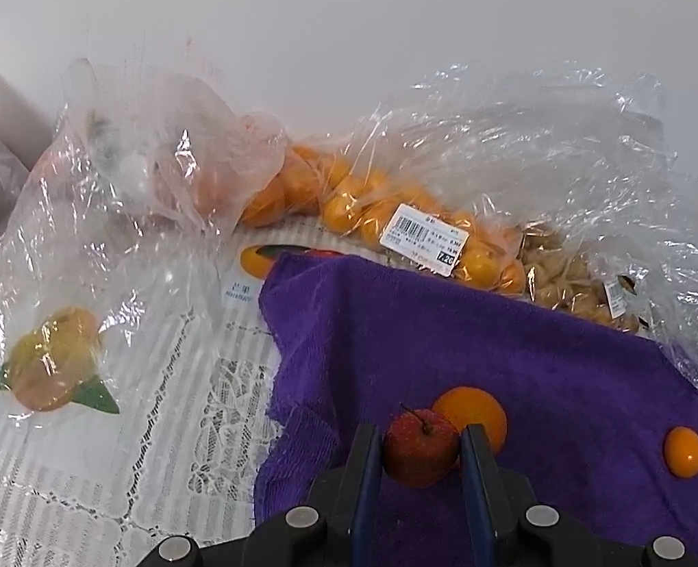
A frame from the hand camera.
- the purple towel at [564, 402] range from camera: 24 cm
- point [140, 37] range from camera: 31 cm
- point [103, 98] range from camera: 23 cm
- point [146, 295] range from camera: 23 cm
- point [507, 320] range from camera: 26 cm
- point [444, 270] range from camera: 30 cm
